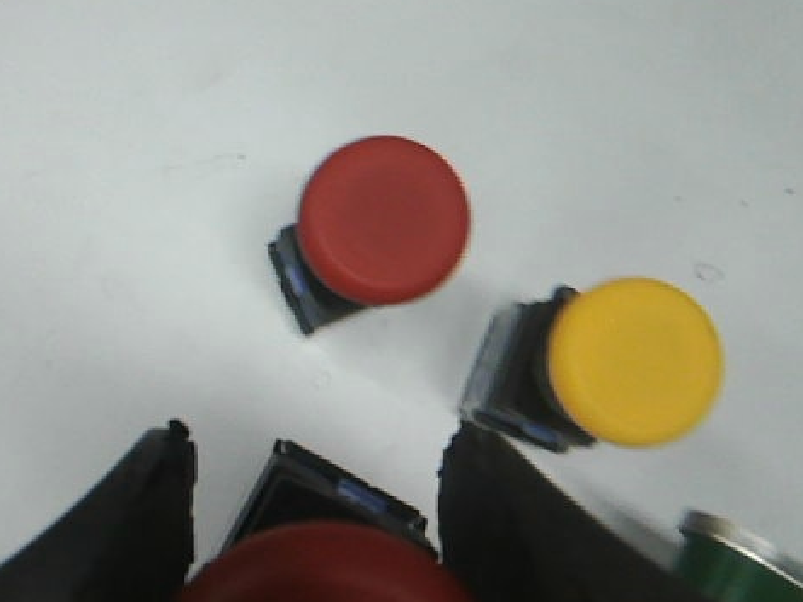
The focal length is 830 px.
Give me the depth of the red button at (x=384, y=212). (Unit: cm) The camera is 17.7cm from the red button at (x=384, y=212).
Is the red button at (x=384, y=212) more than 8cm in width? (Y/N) N
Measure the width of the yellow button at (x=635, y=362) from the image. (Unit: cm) Around 3.8cm across.
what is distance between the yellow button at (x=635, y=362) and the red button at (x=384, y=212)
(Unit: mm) I'd say 62mm.
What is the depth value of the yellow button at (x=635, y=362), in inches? The yellow button at (x=635, y=362) sits about 7.1in away.
